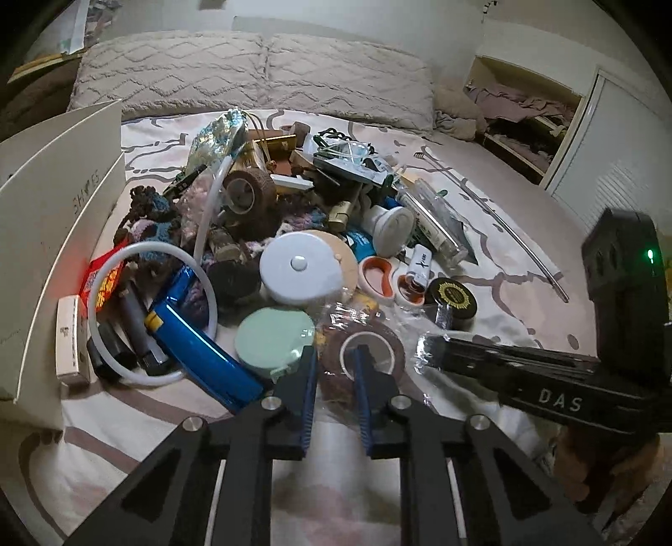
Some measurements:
Estimate depth: the point at (436, 304). [millimetres] Answer in a sentence.

Along the camera's viewing axis, the point at (436, 304) is 180 millimetres out.

What distance is the point at (450, 249) from the camera at? [millimetres] Answer in a sentence.

The point at (450, 249) is at a depth of 222 millimetres.

Along the viewing direction, how far away is the point at (290, 482)? [millimetres] Answer in a sentence.

The point at (290, 482) is at a depth of 91 millimetres.

